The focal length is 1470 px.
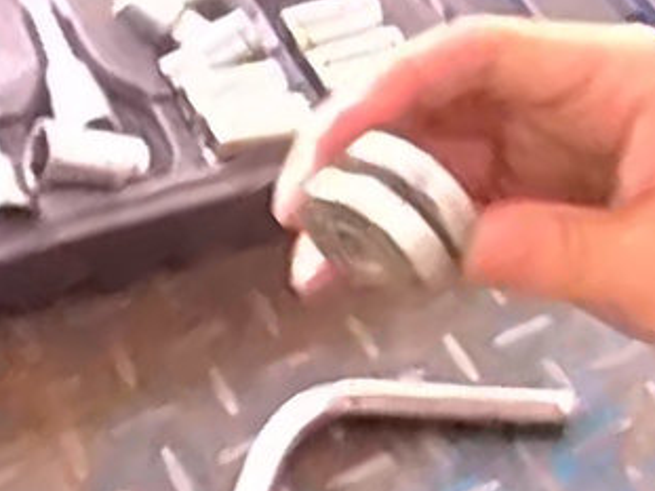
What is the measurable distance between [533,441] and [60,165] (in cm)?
19.8

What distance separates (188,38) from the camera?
0.602 metres

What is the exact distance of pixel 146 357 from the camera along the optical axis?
54.0cm

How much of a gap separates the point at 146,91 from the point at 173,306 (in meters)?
0.091

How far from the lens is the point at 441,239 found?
0.988 feet

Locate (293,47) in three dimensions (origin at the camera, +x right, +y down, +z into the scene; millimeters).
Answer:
(-13, -80, 602)

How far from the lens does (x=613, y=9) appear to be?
656 millimetres

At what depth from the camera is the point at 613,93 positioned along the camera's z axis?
1.072 feet

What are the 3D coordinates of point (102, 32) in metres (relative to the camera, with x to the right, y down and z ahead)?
(-0.091, -0.087, 0.613)

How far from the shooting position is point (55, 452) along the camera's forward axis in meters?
0.514

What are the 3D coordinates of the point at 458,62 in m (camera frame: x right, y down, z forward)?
(0.028, -0.040, 0.318)

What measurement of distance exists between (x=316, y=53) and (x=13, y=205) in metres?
0.136

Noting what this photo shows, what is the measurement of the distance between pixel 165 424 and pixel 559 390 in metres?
0.138

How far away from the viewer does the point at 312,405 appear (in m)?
0.511

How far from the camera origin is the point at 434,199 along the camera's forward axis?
301mm

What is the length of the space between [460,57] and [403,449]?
0.728ft

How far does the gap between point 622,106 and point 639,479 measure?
20.7 centimetres

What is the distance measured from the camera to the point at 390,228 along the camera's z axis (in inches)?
11.76
